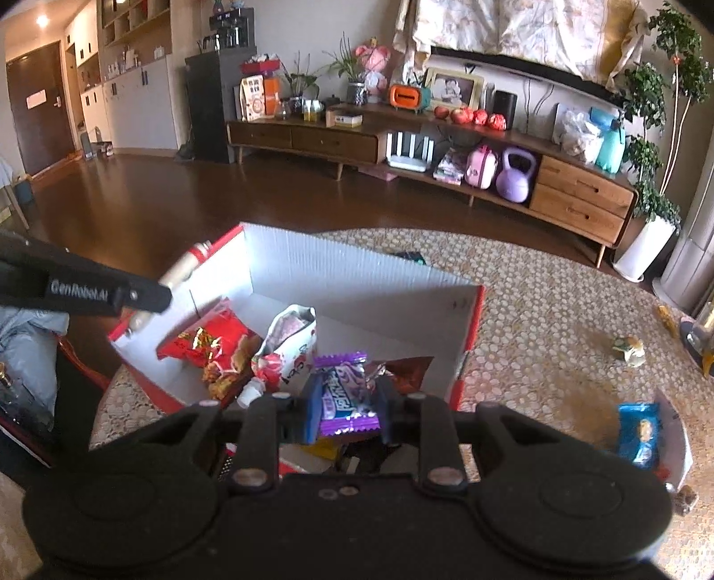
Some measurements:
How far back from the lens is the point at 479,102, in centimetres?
roughly 148.6 cm
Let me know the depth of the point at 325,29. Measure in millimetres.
roughly 1594 mm
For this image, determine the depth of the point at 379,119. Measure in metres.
roughly 1.662 m
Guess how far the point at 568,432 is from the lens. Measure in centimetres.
roughly 28.6 cm
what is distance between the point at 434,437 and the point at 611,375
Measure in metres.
roughly 0.428 m
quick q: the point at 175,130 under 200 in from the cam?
yes
